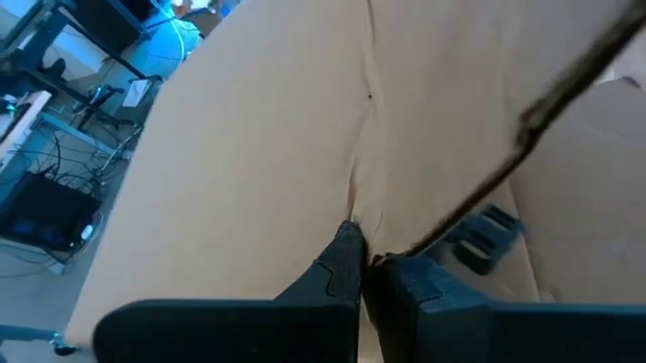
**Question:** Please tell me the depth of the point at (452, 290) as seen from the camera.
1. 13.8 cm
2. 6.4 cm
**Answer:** 2

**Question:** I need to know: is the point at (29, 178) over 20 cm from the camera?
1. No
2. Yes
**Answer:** 2

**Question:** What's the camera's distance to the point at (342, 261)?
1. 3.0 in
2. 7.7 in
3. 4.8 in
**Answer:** 1

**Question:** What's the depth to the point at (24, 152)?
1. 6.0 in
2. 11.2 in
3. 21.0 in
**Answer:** 3

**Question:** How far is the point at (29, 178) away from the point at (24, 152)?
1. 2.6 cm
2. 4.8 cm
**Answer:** 2

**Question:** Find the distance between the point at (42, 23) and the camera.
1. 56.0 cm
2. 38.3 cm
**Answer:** 1

